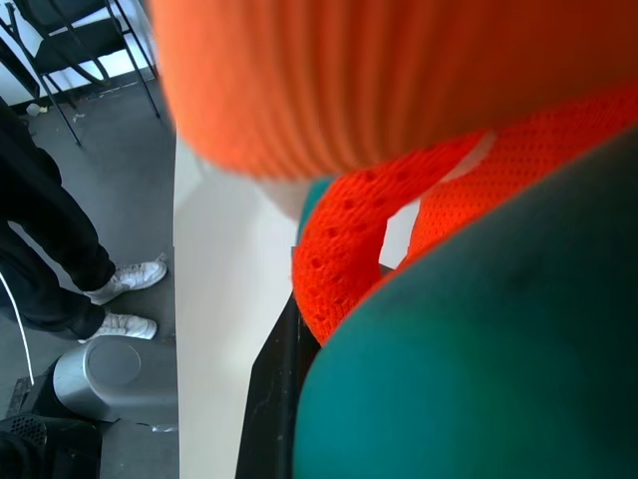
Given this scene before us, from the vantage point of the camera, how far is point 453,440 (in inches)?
2.28

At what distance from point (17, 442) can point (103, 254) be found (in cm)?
83.8

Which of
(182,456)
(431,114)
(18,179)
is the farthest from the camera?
(18,179)

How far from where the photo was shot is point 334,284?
2.81 inches

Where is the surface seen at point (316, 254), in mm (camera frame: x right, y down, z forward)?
(1, 3, 70)

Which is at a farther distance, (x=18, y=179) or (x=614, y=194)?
(x=18, y=179)

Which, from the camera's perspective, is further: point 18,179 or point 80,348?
point 18,179

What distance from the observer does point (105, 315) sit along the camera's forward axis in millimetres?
1016

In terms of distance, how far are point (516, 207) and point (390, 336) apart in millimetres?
33

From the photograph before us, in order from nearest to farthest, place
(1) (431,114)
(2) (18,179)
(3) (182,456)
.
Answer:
(1) (431,114)
(3) (182,456)
(2) (18,179)

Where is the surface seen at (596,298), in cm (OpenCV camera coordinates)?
(4.3, 0.9, 5.8)

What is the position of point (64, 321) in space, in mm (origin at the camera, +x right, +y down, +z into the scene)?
(-597, 198, 933)

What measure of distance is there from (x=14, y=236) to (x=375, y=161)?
100.8 centimetres

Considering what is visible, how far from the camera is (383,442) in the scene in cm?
6.1

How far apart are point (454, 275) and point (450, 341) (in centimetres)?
1.2

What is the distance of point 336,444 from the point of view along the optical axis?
2.53 inches

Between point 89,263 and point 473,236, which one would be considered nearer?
point 473,236

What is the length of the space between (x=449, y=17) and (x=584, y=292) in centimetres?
4.5

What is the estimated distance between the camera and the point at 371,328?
0.071 meters

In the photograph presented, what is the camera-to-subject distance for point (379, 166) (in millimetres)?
64

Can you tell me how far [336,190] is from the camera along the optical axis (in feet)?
0.219

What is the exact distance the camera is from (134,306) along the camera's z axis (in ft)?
3.606

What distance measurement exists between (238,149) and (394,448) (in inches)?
2.06
